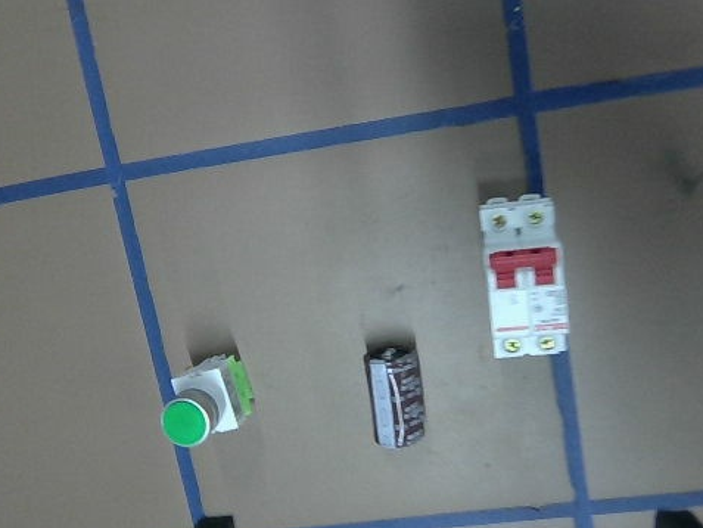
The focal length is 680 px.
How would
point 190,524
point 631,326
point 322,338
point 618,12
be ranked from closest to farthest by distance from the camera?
point 618,12 < point 631,326 < point 322,338 < point 190,524

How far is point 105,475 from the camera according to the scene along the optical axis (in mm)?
467

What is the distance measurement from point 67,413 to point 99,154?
0.573 ft

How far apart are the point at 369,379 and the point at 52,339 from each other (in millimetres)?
211

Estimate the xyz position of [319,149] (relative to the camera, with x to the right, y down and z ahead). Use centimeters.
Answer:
(-1.9, -6.6, 39.9)

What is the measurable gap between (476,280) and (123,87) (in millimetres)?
239

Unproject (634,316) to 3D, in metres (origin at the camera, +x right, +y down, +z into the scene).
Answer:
(0.163, 0.030, 0.384)

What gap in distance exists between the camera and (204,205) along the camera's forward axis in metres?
0.418

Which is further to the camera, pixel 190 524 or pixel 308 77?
pixel 190 524

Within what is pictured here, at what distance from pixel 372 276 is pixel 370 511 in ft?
0.507

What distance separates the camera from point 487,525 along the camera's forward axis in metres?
0.424

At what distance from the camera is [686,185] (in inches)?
14.42

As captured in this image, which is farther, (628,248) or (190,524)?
(190,524)

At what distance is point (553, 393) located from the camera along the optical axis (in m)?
0.400

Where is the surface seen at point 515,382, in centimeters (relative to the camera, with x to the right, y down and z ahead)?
(9.8, 7.1, 40.3)

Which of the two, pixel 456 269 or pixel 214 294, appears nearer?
pixel 456 269

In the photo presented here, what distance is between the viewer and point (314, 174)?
0.402 meters

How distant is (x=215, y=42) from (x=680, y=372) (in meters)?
0.329

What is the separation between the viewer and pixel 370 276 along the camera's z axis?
0.407 metres

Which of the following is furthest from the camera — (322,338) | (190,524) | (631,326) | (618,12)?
(190,524)

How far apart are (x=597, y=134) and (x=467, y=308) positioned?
0.122 m

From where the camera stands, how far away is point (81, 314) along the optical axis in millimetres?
447

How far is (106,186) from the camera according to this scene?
428 mm
